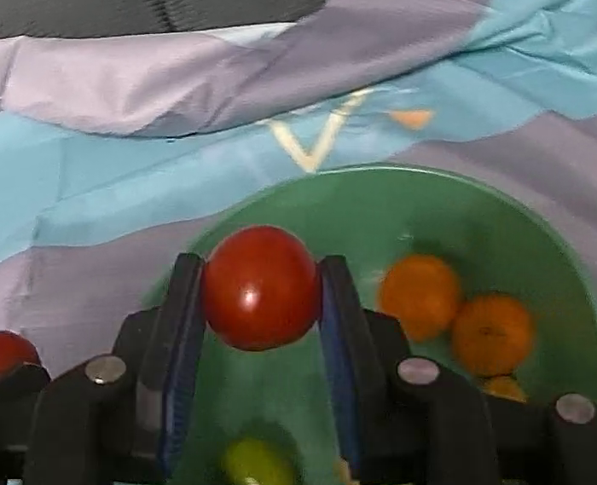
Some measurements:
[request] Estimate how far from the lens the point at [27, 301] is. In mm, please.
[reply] Its depth is about 321 mm.
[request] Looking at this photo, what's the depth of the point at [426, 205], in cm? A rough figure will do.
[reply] 26 cm or so.
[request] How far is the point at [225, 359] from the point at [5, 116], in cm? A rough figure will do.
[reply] It's about 39 cm.
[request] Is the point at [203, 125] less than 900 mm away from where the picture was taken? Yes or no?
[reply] yes
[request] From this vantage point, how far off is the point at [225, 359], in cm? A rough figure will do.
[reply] That's 29 cm.
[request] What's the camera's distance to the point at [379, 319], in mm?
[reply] Close to 102 mm.
